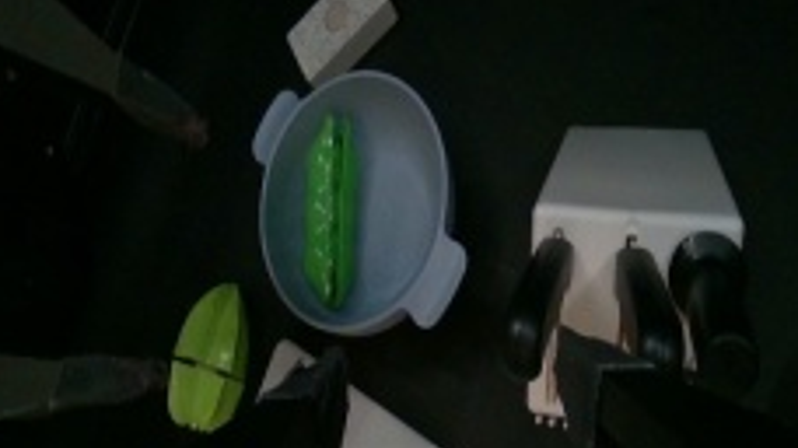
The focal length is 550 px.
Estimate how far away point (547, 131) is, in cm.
35.7
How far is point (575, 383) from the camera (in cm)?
13.1
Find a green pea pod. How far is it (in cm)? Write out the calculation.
Location: (330, 176)
Opposite edges: (306, 211), (355, 211)
Size in the image = 355 − 306 = 49 px
True size ≈ 3.2 cm
Distance = focal length × true size / size in the image = 550 × 3.2 / 49 = 35.9 cm
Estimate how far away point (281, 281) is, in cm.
34.1
